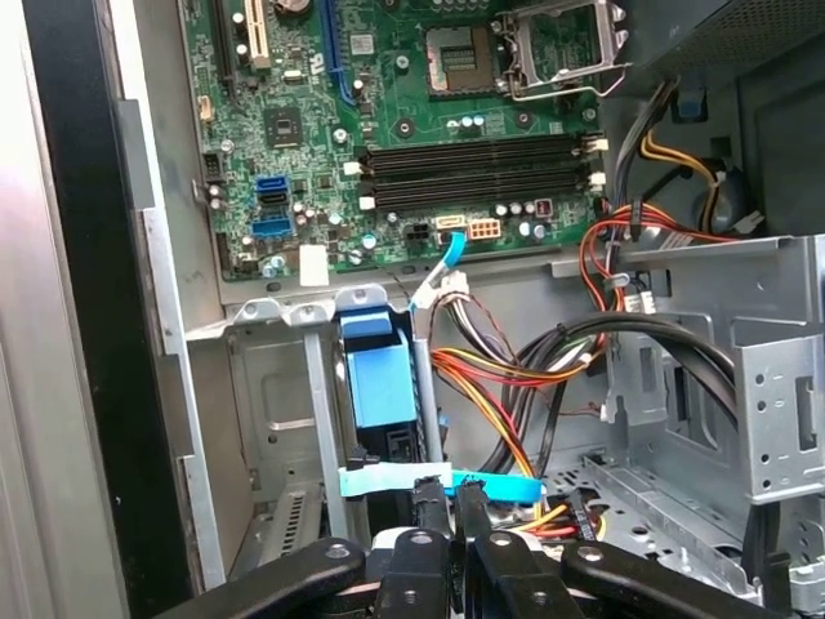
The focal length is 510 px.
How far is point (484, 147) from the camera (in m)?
0.32
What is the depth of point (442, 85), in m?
0.32
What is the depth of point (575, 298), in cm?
35.0
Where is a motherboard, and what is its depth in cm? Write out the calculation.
Position in the image: (368, 134)
Opposite edges: (201, 142), (602, 142)
Apparent size = 602 - 201 = 401 px
Actual size ~ 24.2 cm
Depth = focal length * actual size / apparent size = 510 * 24.2 / 401 = 30.8 cm
